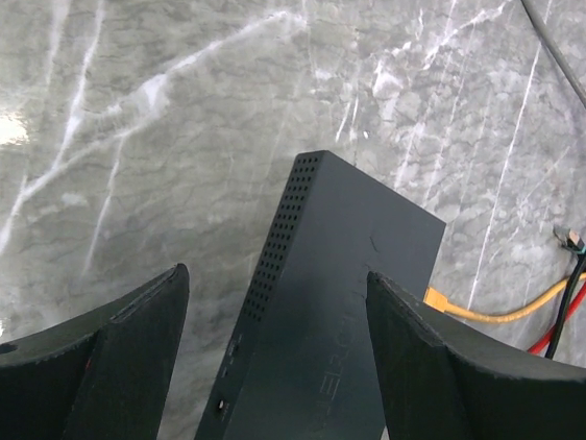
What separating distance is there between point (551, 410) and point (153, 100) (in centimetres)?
17.3

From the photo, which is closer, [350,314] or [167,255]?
[167,255]

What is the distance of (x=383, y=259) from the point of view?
217mm

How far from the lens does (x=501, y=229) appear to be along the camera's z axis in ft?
1.04

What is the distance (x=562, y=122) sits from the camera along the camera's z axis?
1.182 feet

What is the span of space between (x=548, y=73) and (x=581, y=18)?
0.08m

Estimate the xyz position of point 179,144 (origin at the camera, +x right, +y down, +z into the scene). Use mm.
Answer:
(-50, -34, 182)

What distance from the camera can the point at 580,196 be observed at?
0.39 meters

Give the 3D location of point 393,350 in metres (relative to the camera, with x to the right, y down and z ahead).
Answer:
(0.027, 0.036, 0.110)

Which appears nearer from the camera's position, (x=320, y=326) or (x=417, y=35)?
(x=320, y=326)

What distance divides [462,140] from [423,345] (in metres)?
0.24

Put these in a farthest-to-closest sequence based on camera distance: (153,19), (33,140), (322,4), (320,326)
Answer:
(322,4)
(320,326)
(153,19)
(33,140)

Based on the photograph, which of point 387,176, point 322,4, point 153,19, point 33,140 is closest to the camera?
point 33,140

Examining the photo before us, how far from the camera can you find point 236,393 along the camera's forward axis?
177mm

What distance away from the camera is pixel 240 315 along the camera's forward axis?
0.647 ft

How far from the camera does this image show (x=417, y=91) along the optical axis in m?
0.26

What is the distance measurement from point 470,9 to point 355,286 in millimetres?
216

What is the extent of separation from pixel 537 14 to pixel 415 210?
0.23 m

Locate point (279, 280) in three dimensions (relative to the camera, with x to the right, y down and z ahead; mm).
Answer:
(-6, 27, 183)

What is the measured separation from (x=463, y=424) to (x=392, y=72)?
22.4 centimetres

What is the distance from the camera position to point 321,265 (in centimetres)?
19.6

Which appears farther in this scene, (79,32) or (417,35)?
(417,35)

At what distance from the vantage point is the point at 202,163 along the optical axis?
0.618ft
